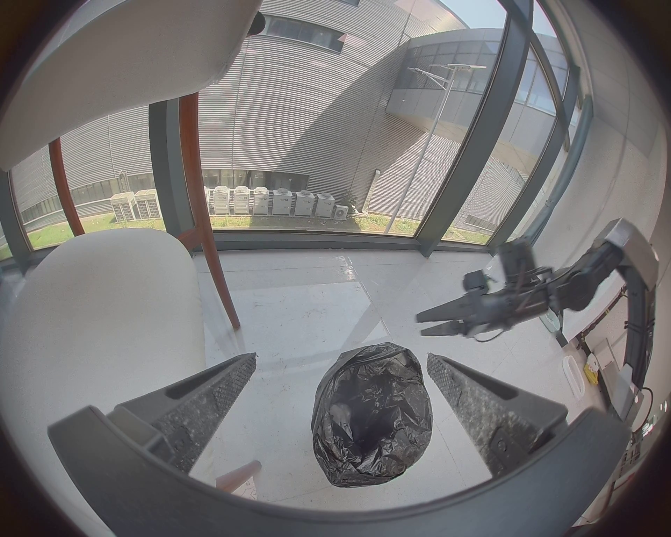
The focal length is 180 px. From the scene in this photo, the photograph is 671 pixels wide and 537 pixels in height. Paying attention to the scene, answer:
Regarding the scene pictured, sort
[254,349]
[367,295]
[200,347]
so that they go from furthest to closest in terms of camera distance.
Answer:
[367,295] > [254,349] > [200,347]

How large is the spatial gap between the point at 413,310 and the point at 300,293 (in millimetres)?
542

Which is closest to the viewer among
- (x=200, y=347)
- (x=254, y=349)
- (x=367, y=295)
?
(x=200, y=347)

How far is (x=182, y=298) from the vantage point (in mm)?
149

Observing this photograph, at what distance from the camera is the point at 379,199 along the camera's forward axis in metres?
0.99

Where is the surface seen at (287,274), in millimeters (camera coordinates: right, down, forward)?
(-212, 23, 788)

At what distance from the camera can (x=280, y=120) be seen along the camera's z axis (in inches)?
22.22

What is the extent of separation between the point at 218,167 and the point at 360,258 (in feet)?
2.70

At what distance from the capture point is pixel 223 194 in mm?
693

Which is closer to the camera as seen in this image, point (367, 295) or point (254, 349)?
point (254, 349)

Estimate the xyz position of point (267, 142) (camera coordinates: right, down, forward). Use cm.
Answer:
(-27.3, -50.5, 61.0)

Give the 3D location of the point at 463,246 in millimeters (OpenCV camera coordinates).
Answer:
(1290, -233, 1599)

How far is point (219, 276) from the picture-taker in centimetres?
35.1

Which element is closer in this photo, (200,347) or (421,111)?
(200,347)

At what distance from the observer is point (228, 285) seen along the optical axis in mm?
660

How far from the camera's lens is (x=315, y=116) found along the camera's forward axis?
0.60m

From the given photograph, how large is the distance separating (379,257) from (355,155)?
58.2 centimetres

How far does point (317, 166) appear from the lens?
0.76 metres

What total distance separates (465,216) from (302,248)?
55.46 inches

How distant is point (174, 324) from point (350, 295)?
70.4 cm

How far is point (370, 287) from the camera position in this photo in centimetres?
86.9

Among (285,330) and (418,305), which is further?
(418,305)

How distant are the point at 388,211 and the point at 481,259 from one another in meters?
1.39
